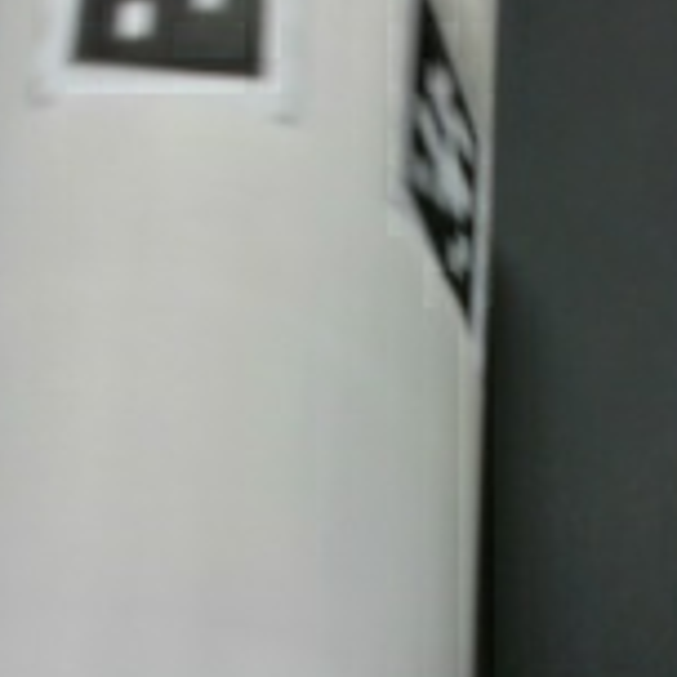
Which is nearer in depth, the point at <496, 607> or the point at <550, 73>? point at <496, 607>
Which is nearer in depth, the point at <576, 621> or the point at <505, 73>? point at <576, 621>
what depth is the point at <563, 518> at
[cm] 11.9
